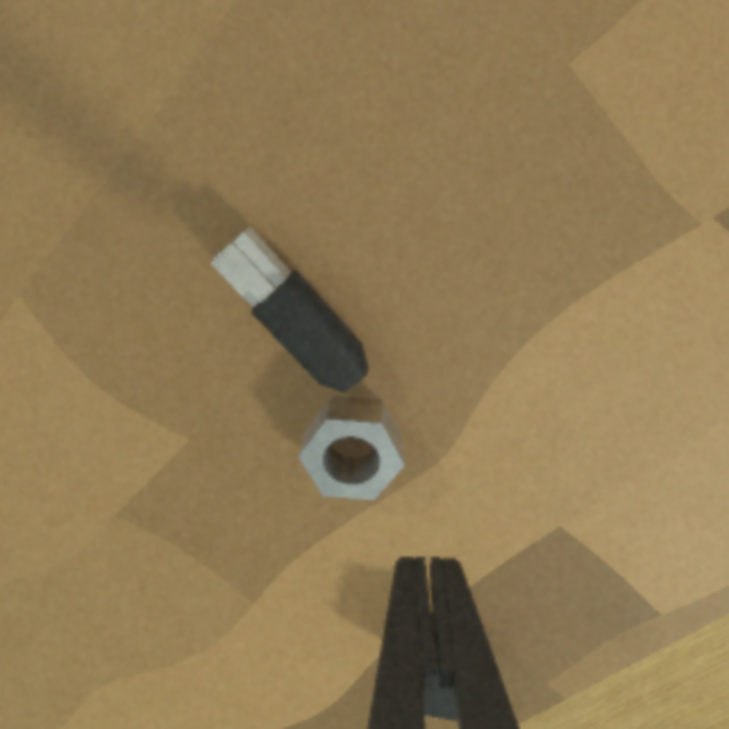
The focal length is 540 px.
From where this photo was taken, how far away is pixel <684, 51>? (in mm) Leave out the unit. 118
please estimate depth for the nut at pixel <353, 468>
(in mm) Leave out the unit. 162
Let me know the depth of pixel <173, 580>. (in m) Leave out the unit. 0.193
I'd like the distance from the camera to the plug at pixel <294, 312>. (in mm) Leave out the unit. 135
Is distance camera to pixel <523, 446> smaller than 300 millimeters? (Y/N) Y
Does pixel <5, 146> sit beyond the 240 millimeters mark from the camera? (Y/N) N
